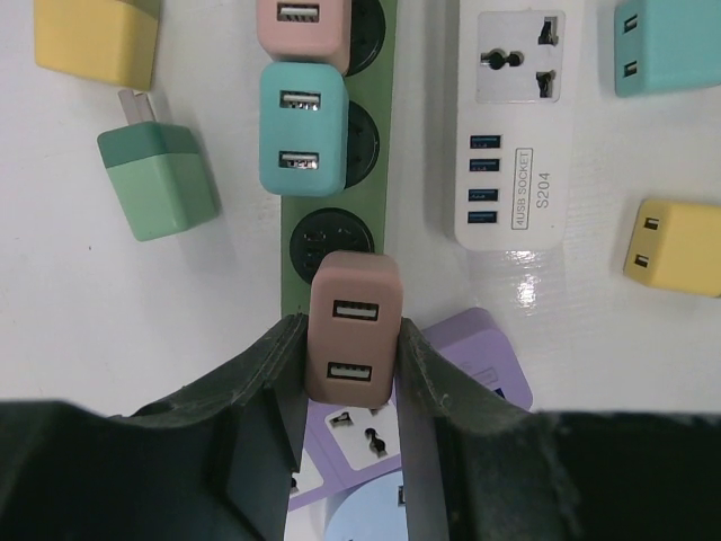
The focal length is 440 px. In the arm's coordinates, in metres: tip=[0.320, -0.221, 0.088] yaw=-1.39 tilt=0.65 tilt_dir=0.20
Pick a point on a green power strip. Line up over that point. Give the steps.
Green power strip: at (368, 87)
Spot straight below the gripper: (351, 322)
Error right in the image: about 0.005 m
Error up in the image: about 0.082 m
Image right, in the arm's axes = (cos(yaw), sin(yaw)) = (cos(-1.39), sin(-1.39)) = (0.180, -0.984)
Image up, in the arm's axes = (-sin(yaw), cos(yaw)) = (0.984, 0.180)
Move = error right * image right + error up * image up = 0.005 * (0.180, -0.984) + 0.082 * (0.984, 0.180) = (0.082, 0.010) m
Target = tip + move = (0.320, -0.221) + (0.082, 0.010) = (0.402, -0.211) m
Distance to move = sqrt(0.082^2 + 0.010^2) = 0.083 m
Already lined up (within 0.02 m)? 0.083 >= 0.02, so no
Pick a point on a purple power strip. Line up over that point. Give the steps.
Purple power strip: at (469, 338)
Spot straight below the gripper: (351, 322)
Error right in the image: about 0.050 m
Error up in the image: about -0.024 m
Image right, in the arm's axes = (cos(yaw), sin(yaw)) = (cos(-1.39), sin(-1.39)) = (0.180, -0.984)
Image up, in the arm's axes = (-sin(yaw), cos(yaw)) = (0.984, 0.180)
Move = error right * image right + error up * image up = 0.050 * (0.180, -0.984) + (-0.024) * (0.984, 0.180) = (-0.015, -0.054) m
Target = tip + move = (0.320, -0.221) + (-0.015, -0.054) = (0.305, -0.275) m
Distance to move = sqrt((-0.015)^2 + (-0.054)^2) = 0.056 m
Already lined up (within 0.02 m)? 0.056 >= 0.02, so no
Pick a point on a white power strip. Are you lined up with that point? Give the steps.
White power strip: at (519, 45)
Spot straight below the gripper: (351, 322)
Error right in the image: about 0.064 m
Error up in the image: about 0.098 m
Image right, in the arm's axes = (cos(yaw), sin(yaw)) = (cos(-1.39), sin(-1.39)) = (0.180, -0.984)
Image up, in the arm's axes = (-sin(yaw), cos(yaw)) = (0.984, 0.180)
Move = error right * image right + error up * image up = 0.064 * (0.180, -0.984) + 0.098 * (0.984, 0.180) = (0.108, -0.045) m
Target = tip + move = (0.320, -0.221) + (0.108, -0.045) = (0.428, -0.266) m
Distance to move = sqrt(0.108^2 + (-0.045)^2) = 0.117 m
Lined up (within 0.02 m)? 0.117 >= 0.02, so no
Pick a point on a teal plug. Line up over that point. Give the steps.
Teal plug: at (304, 96)
Spot straight below the gripper: (351, 322)
Error right in the image: about -0.014 m
Error up in the image: about 0.073 m
Image right, in the arm's axes = (cos(yaw), sin(yaw)) = (cos(-1.39), sin(-1.39)) = (0.180, -0.984)
Image up, in the arm's axes = (-sin(yaw), cos(yaw)) = (0.984, 0.180)
Move = error right * image right + error up * image up = -0.014 * (0.180, -0.984) + 0.073 * (0.984, 0.180) = (0.069, 0.027) m
Target = tip + move = (0.320, -0.221) + (0.069, 0.027) = (0.389, -0.194) m
Distance to move = sqrt(0.069^2 + 0.027^2) = 0.074 m
Already lined up (within 0.02 m)? 0.074 >= 0.02, so no
